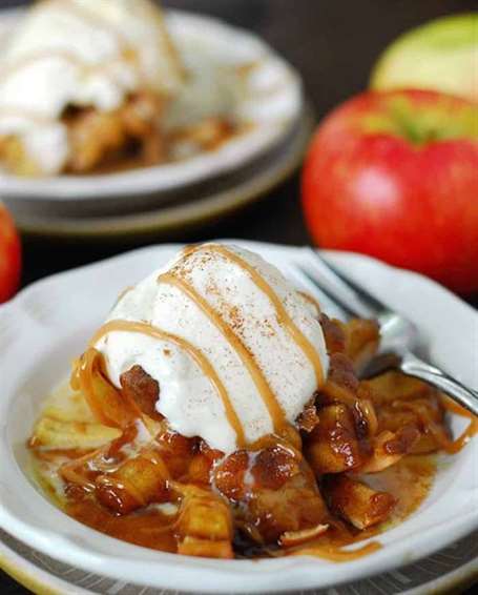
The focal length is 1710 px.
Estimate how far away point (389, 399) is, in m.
0.51
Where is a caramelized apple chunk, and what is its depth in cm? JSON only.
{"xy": [357, 501], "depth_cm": 45.2}
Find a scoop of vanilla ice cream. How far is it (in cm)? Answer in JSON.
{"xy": [219, 343], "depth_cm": 46.1}
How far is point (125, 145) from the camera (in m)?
0.69
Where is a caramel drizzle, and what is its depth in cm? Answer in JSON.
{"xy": [235, 347], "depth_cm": 46.1}
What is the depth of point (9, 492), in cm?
44.6
